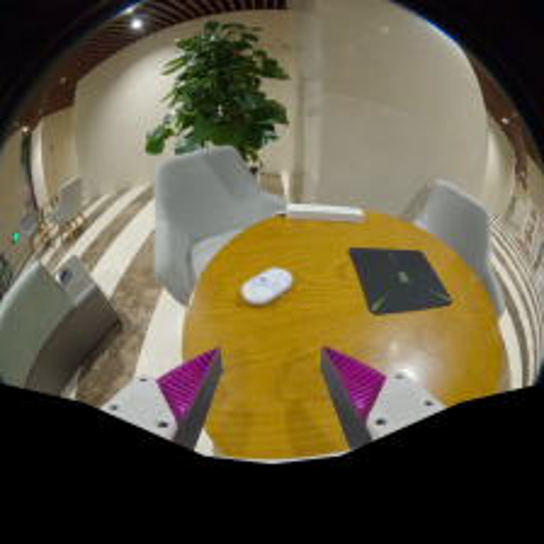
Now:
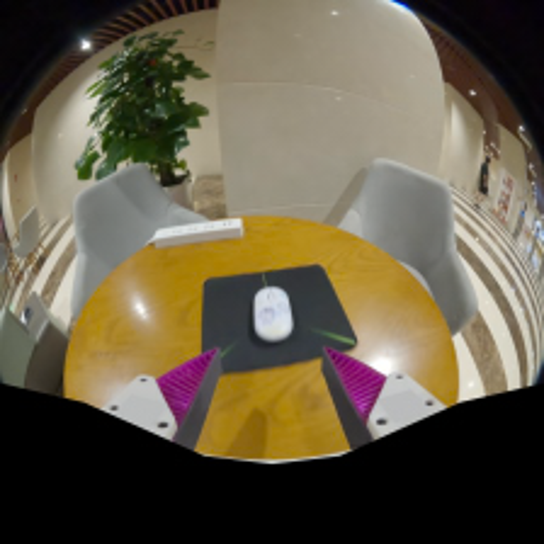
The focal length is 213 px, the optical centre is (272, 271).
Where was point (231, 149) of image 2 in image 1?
[329, 151]
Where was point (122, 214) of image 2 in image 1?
[210, 190]
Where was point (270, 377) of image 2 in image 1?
[413, 315]
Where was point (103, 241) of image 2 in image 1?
[186, 212]
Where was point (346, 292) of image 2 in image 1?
[439, 271]
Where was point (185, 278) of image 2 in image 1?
[329, 244]
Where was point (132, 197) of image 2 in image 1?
[221, 176]
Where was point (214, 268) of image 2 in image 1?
[351, 241]
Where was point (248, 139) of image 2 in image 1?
[344, 145]
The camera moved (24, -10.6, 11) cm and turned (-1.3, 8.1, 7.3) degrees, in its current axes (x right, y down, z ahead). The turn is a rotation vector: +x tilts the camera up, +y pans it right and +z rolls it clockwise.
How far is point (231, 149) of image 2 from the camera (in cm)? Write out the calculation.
In image 1: (329, 151)
Lens distortion: too large to triangulate
Estimated depth ≈ 77.9 cm
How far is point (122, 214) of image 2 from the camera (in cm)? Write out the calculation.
In image 1: (210, 190)
Lens distortion: too large to triangulate
Estimated depth ≈ 85.6 cm
